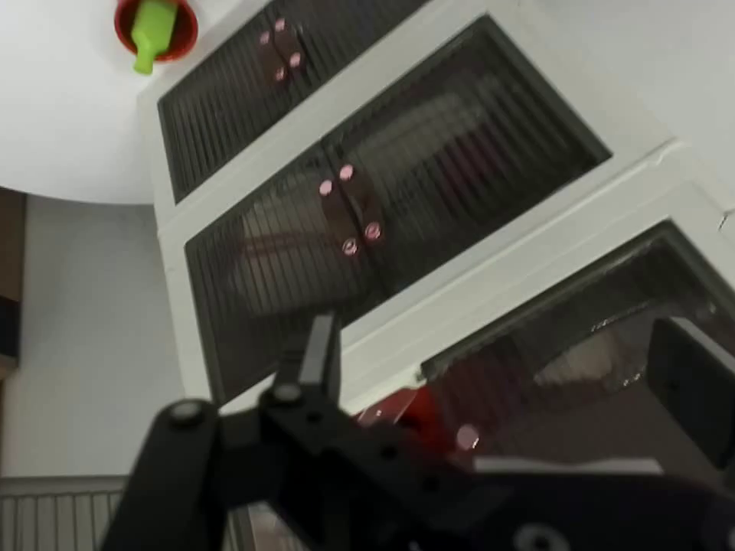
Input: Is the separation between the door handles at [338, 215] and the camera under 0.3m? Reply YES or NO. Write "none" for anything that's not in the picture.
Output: NO
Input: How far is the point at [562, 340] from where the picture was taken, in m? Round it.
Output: 0.39m
